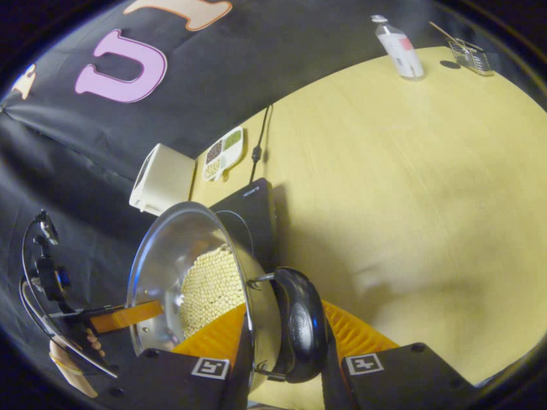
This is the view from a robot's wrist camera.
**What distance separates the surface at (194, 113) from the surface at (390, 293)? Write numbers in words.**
sixty-eight centimetres

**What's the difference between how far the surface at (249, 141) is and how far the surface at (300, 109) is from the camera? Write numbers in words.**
seven centimetres

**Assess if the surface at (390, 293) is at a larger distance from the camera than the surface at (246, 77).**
no

